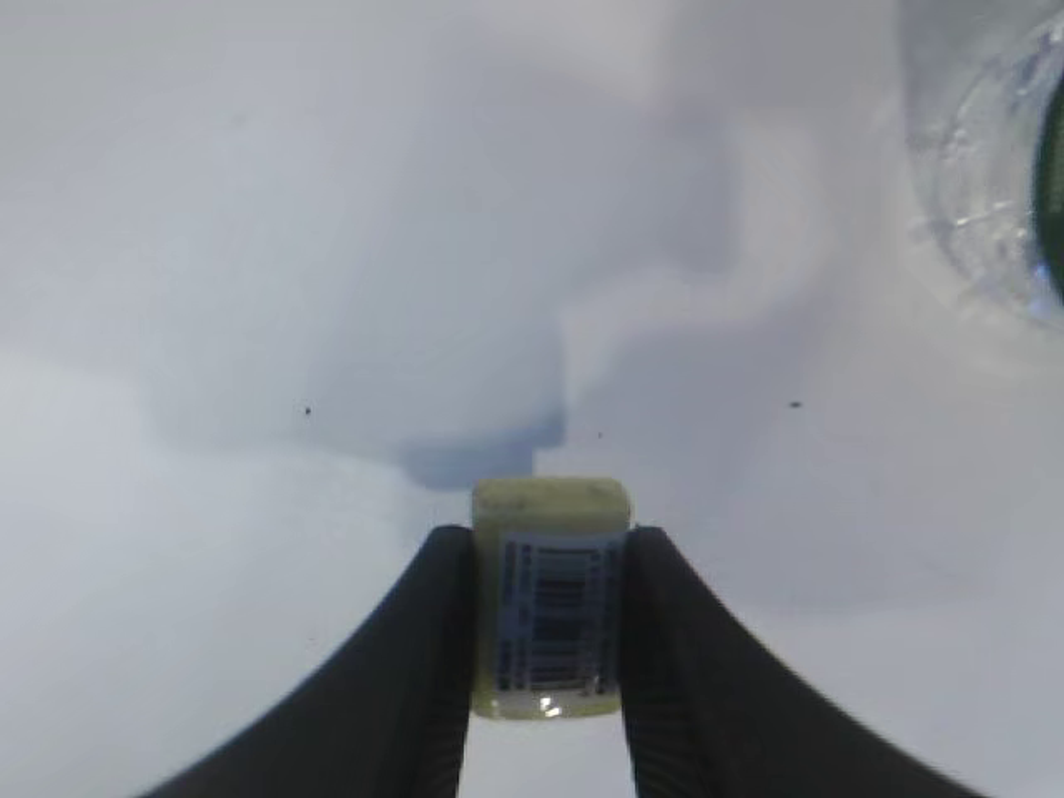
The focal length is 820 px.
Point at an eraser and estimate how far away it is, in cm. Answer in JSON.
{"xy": [549, 596], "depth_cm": 10.8}
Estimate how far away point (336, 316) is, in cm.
14.6
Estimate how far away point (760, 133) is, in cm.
15.0
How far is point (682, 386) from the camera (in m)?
0.158
